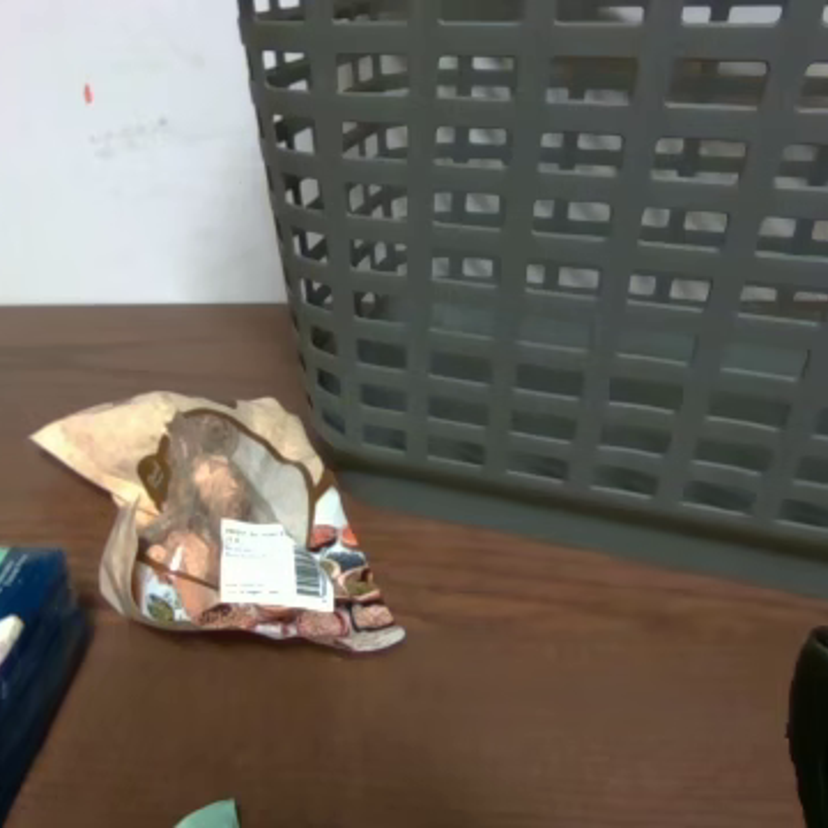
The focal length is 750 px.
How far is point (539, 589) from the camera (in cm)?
33.7
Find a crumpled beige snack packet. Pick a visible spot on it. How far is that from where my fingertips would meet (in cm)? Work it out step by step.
Where the fingertips would meet: at (313, 677), depth ≈ 9.5 cm
Crumpled beige snack packet: at (224, 530), depth ≈ 32.5 cm
Forward = object depth - fingertip depth = 32.5 - 9.5 = 23.0 cm
Right of the fingertips ≈ -4.1 cm
Down from the fingertips ≈ 1.7 cm
Distance = √(forward² + right² + down²) = √(23.0² + (-4.1)² + 1.7²) = 23.4 cm
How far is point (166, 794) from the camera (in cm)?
25.9
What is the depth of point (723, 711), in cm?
28.0
